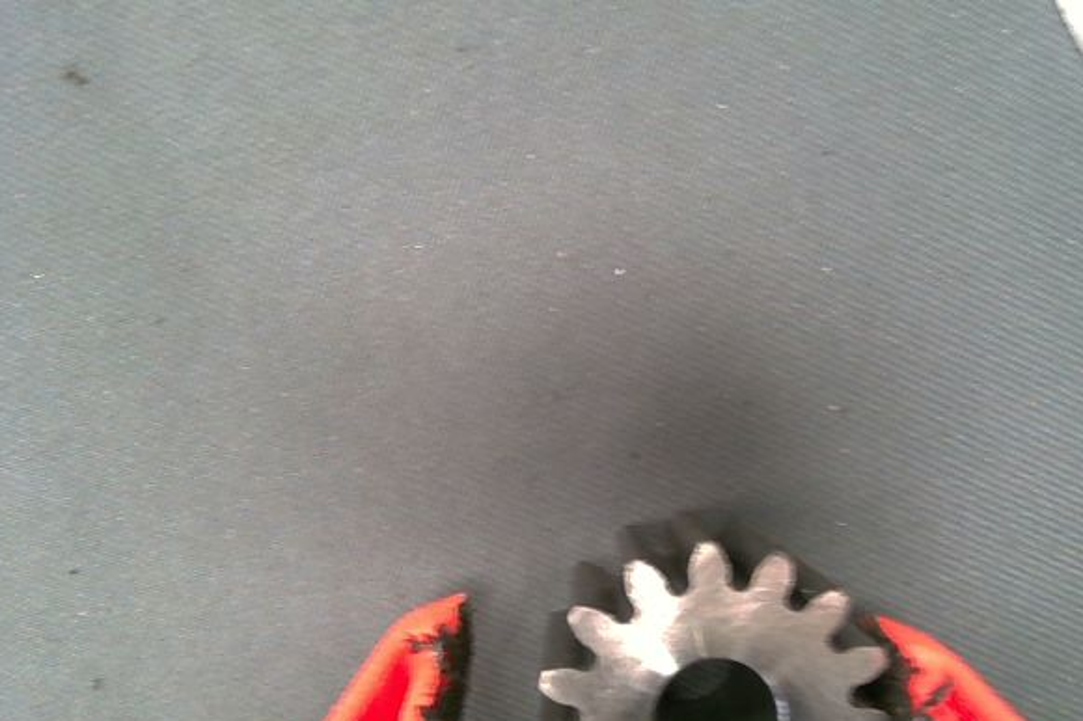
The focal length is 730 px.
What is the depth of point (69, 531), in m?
0.11
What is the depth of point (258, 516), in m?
0.11
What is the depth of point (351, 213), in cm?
10.5
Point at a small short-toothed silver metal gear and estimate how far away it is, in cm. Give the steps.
Pixel: (753, 628)
Endpoints: (578, 716), (886, 716)
Size in pixels = 886 - 578 = 308 px
True size ~ 3.5 cm
Distance = focal length * true size / size in pixels = 730 * 3.5 / 308 = 8.3 cm
